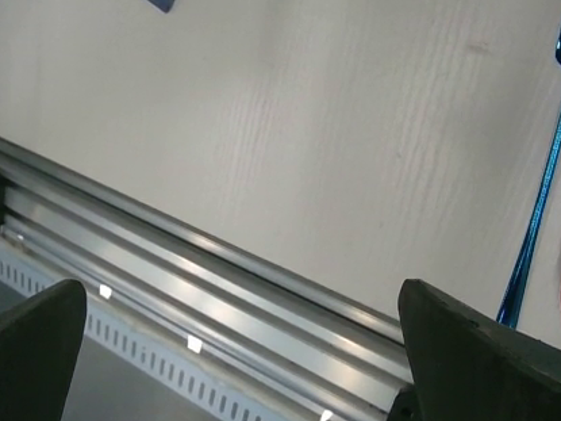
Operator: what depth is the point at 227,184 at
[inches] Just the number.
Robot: 15.0
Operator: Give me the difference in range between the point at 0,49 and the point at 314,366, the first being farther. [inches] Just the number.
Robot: 2.8
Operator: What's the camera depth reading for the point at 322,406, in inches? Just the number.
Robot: 15.4
